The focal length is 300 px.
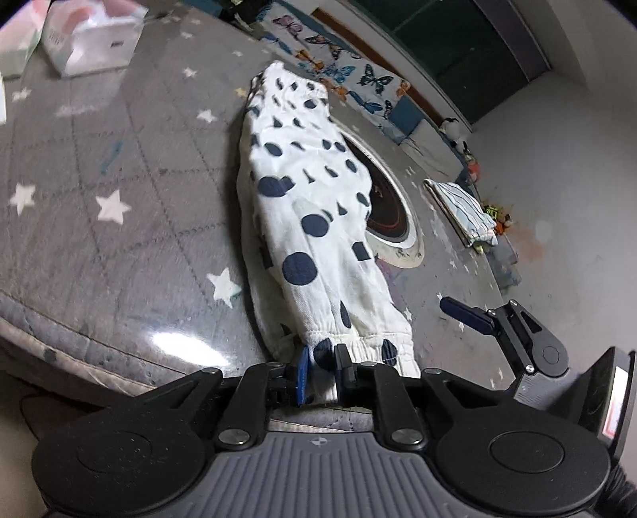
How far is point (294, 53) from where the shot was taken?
1409mm

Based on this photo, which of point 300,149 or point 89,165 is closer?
point 89,165

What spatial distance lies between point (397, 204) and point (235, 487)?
0.49m

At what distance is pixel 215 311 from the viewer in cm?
16.9

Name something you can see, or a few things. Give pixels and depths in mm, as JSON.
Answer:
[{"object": "folded striped garment", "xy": [462, 205], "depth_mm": 693}, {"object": "table", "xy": [99, 207], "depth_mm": 140}]

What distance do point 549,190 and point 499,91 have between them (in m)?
1.44

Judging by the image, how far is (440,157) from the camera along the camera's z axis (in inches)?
81.40

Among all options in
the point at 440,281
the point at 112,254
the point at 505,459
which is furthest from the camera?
the point at 440,281

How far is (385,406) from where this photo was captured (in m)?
0.07

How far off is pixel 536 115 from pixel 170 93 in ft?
10.49

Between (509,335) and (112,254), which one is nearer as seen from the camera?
(112,254)

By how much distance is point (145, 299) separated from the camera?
0.465 feet

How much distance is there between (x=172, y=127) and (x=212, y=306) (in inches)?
6.58

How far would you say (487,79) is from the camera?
2.22 metres

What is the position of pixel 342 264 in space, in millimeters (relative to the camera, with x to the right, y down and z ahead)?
(17, -12, 228)

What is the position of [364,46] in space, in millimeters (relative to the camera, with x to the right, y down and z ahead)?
(354, -1910, 1849)

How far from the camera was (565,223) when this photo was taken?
63.00 inches

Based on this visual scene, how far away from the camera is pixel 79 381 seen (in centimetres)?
9.9
